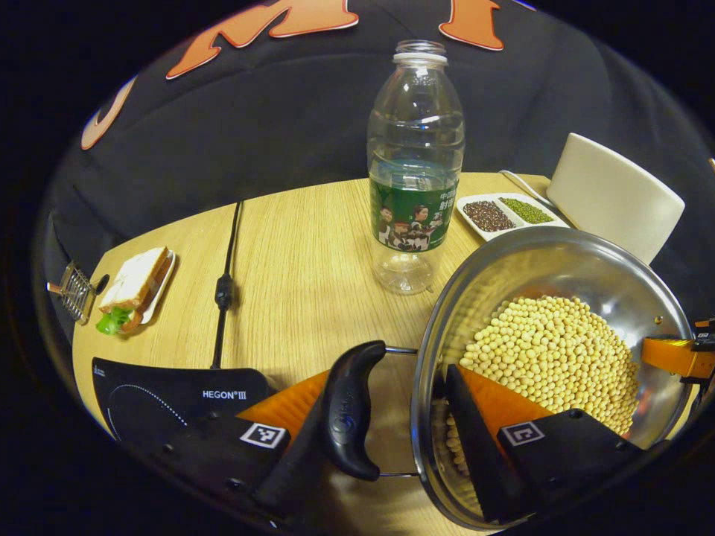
<question>What depth would a depth sensor at the camera report for the spot at pixel <244, 303>?</question>
<answer>Close to 20.9 cm.</answer>
<question>Distance of the spot at pixel <269, 306> relative to the spot at pixel <518, 191>?</question>
<answer>About 43.8 cm, straight-line.</answer>
<question>How far does the spot at pixel <551, 402> lie from the point of view of this shot?</question>
<answer>Around 10.1 cm.</answer>
<question>Need depth of the spot at pixel <269, 306> from the camera.</question>
<answer>Depth: 20.5 cm.</answer>
<question>Distance from camera: which is greater, the spot at pixel <304, 315> or the spot at pixel <518, 191>?</question>
<answer>It's the spot at pixel <518, 191>.</answer>
